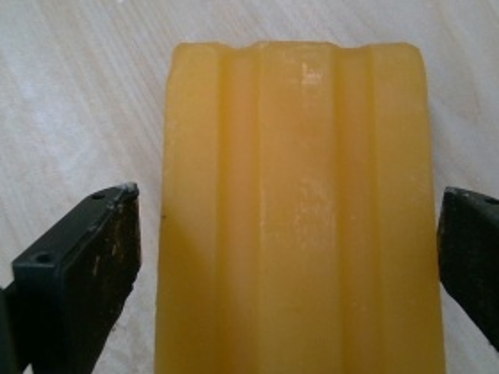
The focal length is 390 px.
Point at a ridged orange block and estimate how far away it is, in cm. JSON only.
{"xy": [300, 308], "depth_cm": 9.8}
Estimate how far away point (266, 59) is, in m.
0.107
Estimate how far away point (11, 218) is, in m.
0.131
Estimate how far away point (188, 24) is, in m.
0.141
